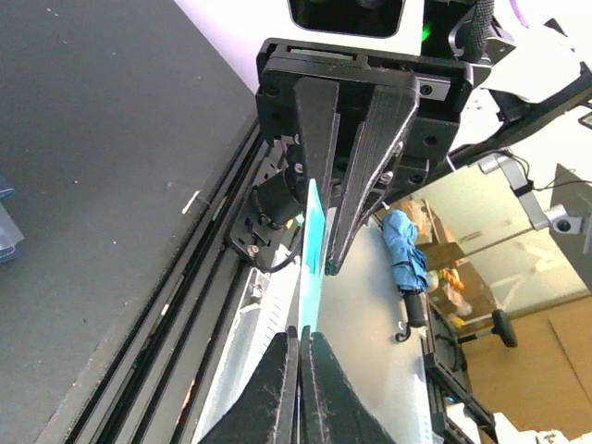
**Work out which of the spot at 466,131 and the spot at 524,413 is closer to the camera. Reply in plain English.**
Looking at the spot at 466,131 and the spot at 524,413, the camera sits closer to the spot at 466,131.

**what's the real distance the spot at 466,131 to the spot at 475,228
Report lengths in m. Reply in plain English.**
distance from the spot at 466,131 to the spot at 475,228 is roughly 3.55 m

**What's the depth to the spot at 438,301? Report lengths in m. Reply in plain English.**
The spot at 438,301 has a depth from the camera of 3.99 m.

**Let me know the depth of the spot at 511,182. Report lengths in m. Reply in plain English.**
As far as I can tell, the spot at 511,182 is 0.74 m from the camera.

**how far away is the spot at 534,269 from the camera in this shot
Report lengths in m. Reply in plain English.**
The camera sees the spot at 534,269 at a depth of 3.61 m.

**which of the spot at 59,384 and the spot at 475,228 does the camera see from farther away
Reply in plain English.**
As for the spot at 59,384 and the spot at 475,228, the farther away is the spot at 475,228.

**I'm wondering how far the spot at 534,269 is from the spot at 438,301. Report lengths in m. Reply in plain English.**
The 3D distance between the spot at 438,301 and the spot at 534,269 comes to 0.98 m.

